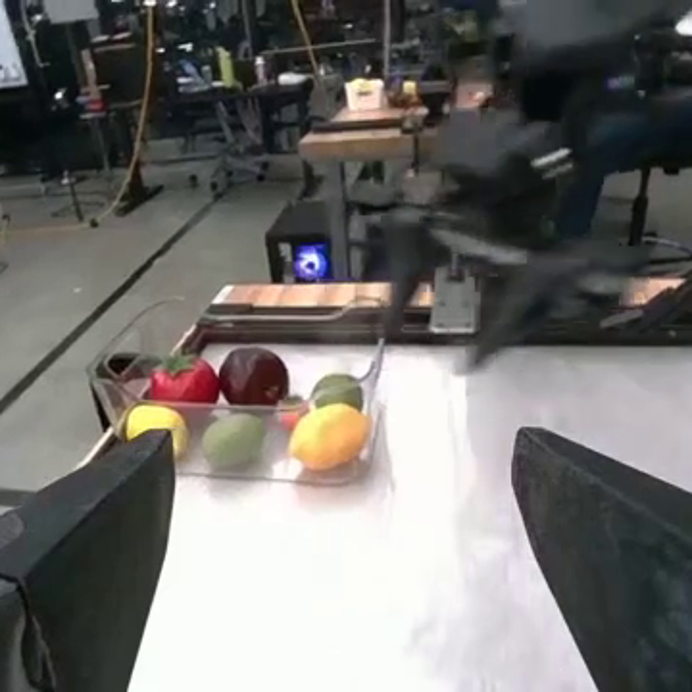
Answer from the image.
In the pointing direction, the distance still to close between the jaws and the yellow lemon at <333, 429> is 380 millimeters.
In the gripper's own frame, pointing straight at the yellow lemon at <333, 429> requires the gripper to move down.
